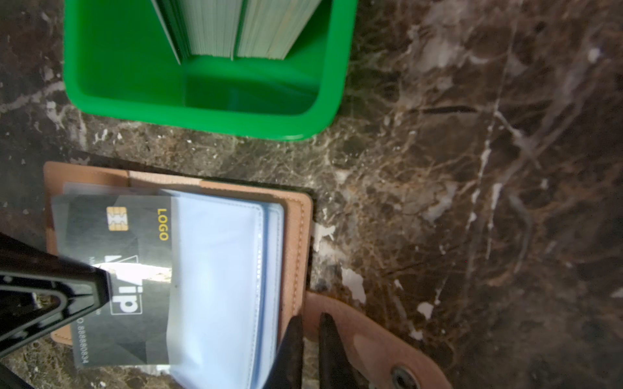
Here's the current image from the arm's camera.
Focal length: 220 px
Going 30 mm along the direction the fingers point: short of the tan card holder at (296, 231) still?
No.
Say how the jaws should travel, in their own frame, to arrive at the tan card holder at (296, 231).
Left: 4 mm; up: 36 mm; forward: 15 mm.
